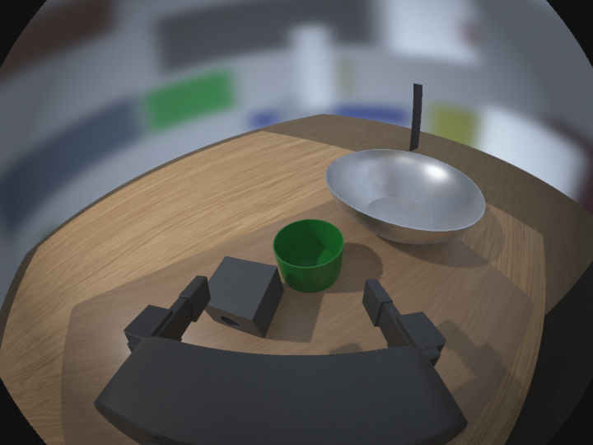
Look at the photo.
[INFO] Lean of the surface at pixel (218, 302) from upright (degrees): 90
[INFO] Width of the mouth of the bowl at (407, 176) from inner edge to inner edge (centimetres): 24.8
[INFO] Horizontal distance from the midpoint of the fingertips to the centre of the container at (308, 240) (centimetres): 9.6
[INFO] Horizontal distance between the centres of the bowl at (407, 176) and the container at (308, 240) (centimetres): 18.1
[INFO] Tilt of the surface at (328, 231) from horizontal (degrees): 89
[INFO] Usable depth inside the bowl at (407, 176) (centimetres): 7.3
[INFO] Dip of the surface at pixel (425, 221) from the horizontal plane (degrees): 0
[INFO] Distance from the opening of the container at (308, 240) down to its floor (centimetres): 4.6
